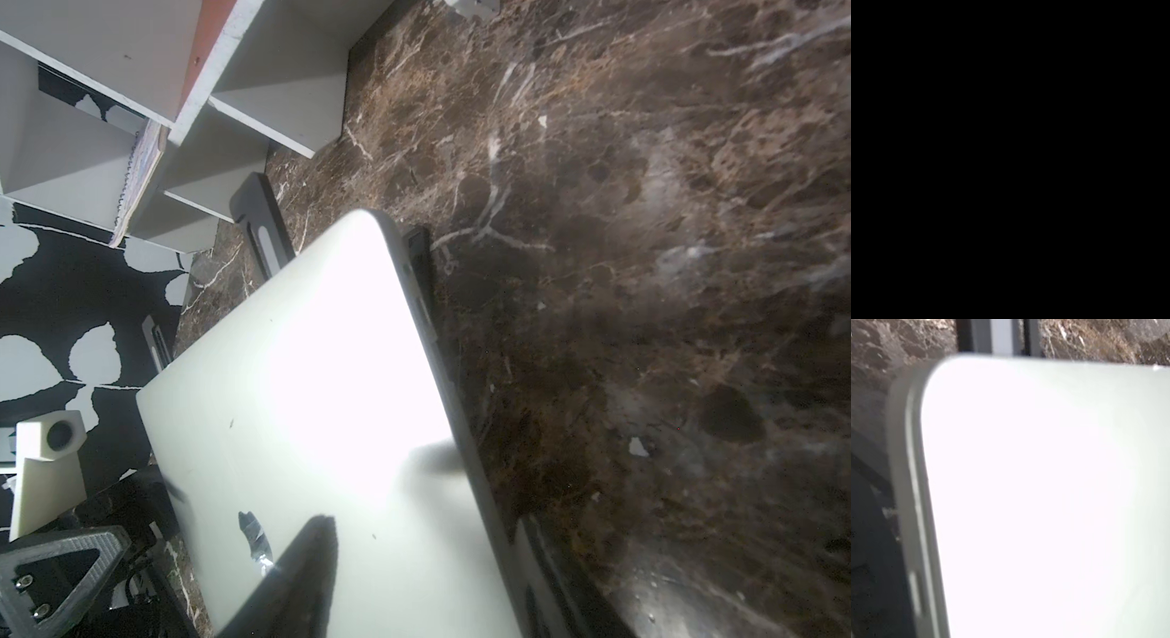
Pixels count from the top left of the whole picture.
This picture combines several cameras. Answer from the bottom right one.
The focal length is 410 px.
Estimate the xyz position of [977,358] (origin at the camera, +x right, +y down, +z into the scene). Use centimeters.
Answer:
(-0.5, -1.8, 7.2)

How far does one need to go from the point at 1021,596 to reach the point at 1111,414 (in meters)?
0.058

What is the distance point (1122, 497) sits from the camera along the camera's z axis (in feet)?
0.403

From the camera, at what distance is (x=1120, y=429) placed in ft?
0.398

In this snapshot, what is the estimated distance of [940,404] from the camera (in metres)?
0.064

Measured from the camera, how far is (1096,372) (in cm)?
10.8

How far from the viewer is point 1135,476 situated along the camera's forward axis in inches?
5.22

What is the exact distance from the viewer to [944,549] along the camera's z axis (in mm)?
64

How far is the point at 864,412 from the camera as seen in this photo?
7.26 inches

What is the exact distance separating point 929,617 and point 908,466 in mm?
22

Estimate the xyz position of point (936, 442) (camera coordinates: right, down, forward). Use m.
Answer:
(-0.011, -0.004, 0.063)

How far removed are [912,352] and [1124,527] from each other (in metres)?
0.145

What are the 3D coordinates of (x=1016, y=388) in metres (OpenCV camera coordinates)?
(0.001, -0.015, 0.080)

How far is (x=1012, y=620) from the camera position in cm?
7.8

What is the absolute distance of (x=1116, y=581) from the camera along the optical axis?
121mm

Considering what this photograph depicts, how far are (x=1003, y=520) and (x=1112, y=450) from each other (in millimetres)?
53

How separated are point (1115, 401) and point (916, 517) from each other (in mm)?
76
